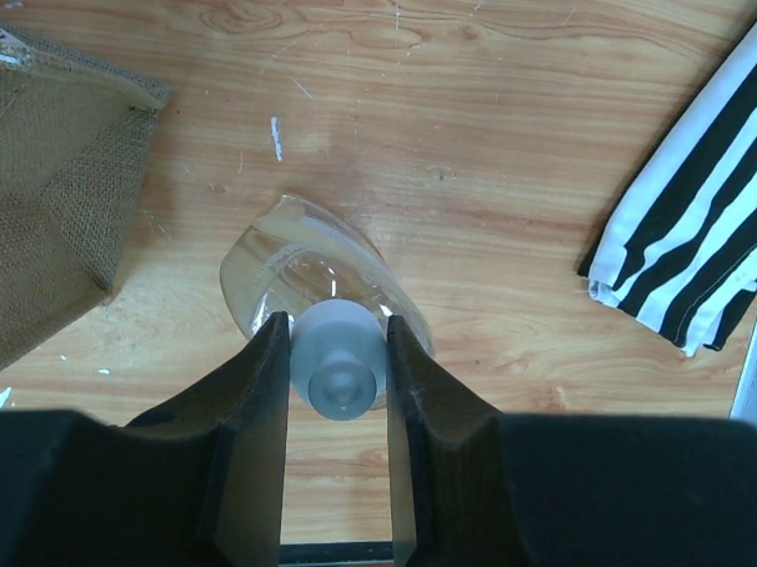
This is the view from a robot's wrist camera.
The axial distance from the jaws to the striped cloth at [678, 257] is 14.0 centimetres.
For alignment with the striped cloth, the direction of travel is right.
